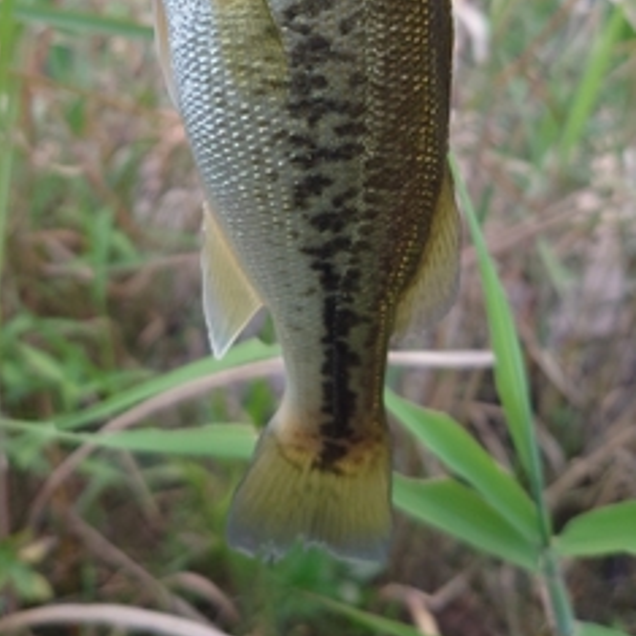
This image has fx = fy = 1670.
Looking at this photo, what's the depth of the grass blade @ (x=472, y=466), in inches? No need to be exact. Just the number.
16

